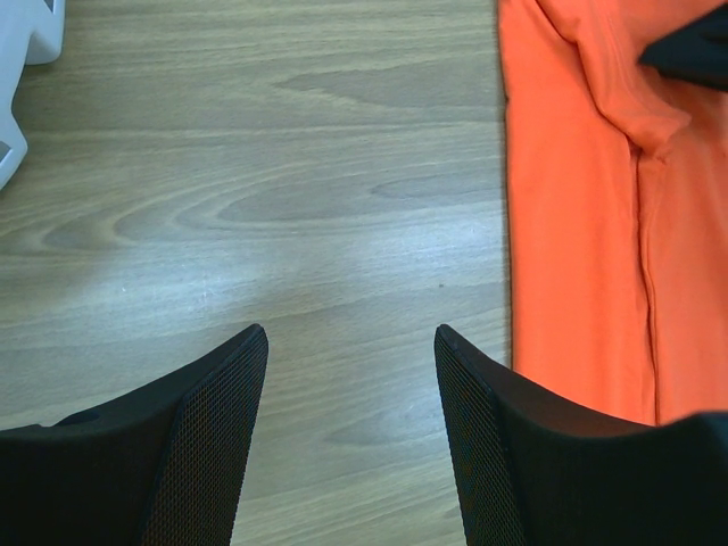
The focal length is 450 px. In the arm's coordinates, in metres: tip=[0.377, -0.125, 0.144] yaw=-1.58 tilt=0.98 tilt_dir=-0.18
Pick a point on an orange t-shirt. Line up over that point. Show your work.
Orange t-shirt: at (618, 147)
Where the gripper would land: (306, 327)
Offset right in the image ≈ 0.225 m
Offset up in the image ≈ 0.129 m
Image right, in the arm's axes = (cos(yaw), sin(yaw)) = (cos(-1.58), sin(-1.58)) = (-0.009, -1.000)
Image up, in the arm's axes = (-sin(yaw), cos(yaw)) = (1.000, -0.009)
Move = offset right * image right + offset up * image up = 0.225 * (-0.009, -1.000) + 0.129 * (1.000, -0.009) = (0.127, -0.226) m
New position = tip + move = (0.377, -0.125) + (0.127, -0.226) = (0.504, -0.351) m
Distance to move = sqrt(0.127^2 + (-0.226)^2) = 0.259 m
Lined up already (within 0.02 m)? 0.259 >= 0.02, so no
